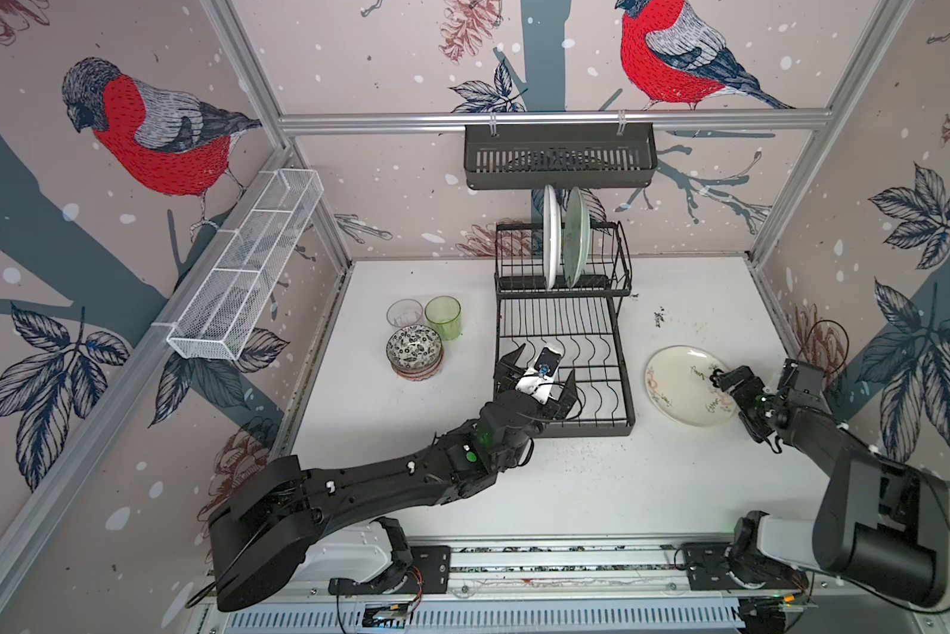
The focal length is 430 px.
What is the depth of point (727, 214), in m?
1.173
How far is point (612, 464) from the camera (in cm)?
86.7
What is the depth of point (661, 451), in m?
0.886
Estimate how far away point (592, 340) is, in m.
1.031
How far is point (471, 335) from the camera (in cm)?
107.5
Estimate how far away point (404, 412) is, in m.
0.960
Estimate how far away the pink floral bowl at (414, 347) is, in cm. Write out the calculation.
Edge pixels: (414, 324), (414, 370)
True size ≈ 10.3 cm
Apparent size = 370 - 324 = 46 px
Depth = focal length · true size / apparent size = 430 · 10.3 / 46 = 96.3 cm
